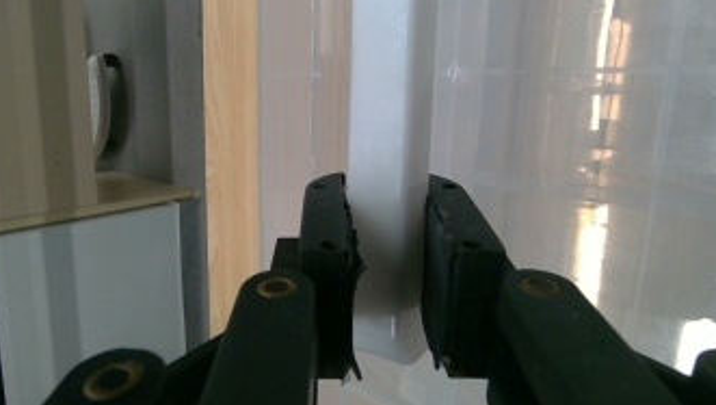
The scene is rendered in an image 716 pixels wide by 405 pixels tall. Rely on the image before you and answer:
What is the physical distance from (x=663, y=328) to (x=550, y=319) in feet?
0.835

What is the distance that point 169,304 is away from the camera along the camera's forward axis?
155.6cm

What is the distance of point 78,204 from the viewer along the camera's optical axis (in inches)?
51.06

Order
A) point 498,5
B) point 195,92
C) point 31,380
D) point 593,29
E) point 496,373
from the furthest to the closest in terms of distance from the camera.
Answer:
point 195,92
point 31,380
point 498,5
point 593,29
point 496,373

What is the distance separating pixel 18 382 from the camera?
1.212 m

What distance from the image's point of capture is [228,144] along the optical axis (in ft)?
1.581

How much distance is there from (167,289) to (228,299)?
1144mm

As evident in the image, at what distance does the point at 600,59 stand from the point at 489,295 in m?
0.238

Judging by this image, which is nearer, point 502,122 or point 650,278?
point 650,278

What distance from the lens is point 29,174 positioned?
1.187m

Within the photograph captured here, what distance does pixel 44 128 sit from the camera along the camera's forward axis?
47.21 inches

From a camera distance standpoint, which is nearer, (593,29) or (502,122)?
(593,29)

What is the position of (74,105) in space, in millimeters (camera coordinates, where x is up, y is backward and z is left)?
(271, -1251, 791)

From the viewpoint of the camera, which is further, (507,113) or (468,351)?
(507,113)

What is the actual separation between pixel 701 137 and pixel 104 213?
143.9cm

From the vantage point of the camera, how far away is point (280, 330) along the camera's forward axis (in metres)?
0.066

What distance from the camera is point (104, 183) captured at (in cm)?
165.6

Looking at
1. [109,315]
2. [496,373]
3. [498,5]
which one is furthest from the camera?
[109,315]

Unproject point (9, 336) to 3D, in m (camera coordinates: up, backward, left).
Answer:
(-0.351, -1.178, 0.909)

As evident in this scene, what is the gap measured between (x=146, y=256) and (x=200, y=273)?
0.722 feet

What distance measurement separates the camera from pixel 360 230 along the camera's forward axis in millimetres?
102

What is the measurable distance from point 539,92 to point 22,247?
1.339 m

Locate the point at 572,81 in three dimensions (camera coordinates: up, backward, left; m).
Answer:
(0.071, -0.278, -0.125)
